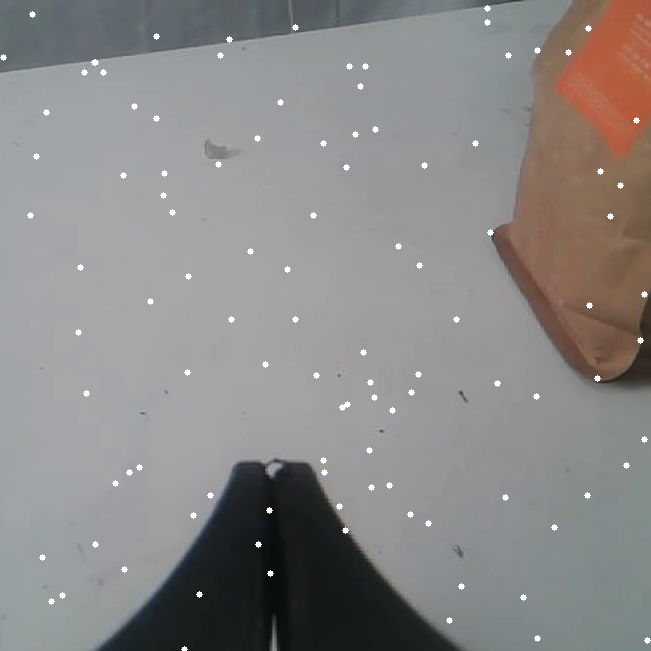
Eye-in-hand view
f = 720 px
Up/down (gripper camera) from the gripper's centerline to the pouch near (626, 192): up
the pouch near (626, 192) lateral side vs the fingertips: right
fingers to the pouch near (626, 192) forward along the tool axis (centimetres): 17.3
